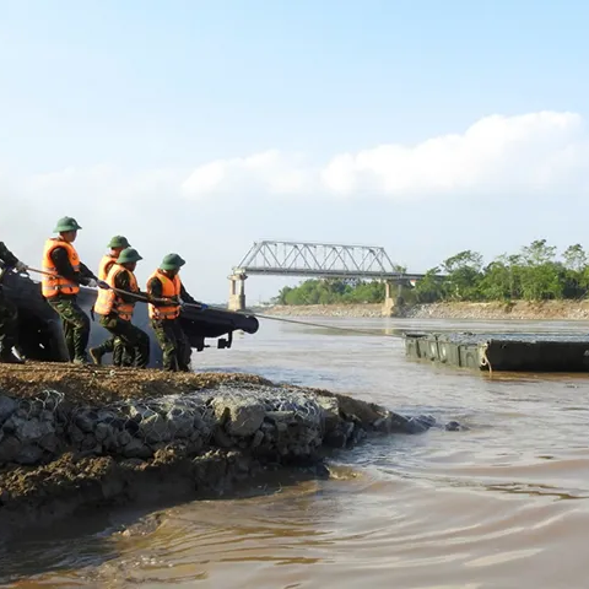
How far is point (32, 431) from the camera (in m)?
5.562
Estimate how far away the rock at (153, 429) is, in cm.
614.1
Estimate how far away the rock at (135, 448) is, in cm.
600.8
